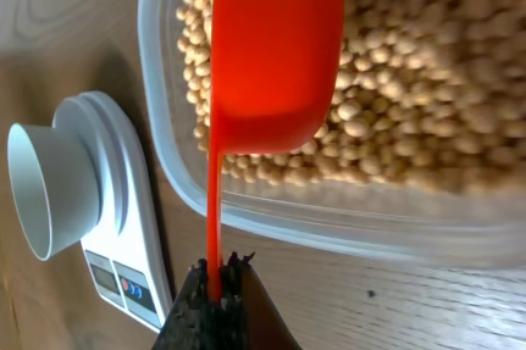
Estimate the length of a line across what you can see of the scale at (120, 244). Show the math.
Real size ≈ 22.2 cm
Opposite edges: (87, 93), (141, 324)
Apparent size = √((141 - 87)² + (324 - 93)²) = 237 px
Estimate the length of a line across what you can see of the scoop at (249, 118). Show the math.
Real size ≈ 2.9 cm
Opposite edges: (210, 118), (323, 120)
Apparent size = √((323 - 210)² + (120 - 118)²) = 113 px
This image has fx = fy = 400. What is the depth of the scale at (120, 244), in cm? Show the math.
Depth = focal length × real size / apparent size = 400 × 22.2 / 237 = 37.5 cm
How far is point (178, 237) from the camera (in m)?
0.32
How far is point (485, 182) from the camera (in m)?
0.10
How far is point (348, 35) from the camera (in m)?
0.13
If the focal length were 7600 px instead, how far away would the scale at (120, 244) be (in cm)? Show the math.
Depth = focal length × real size / apparent size = 7600 × 22.2 / 237 = 711.9 cm
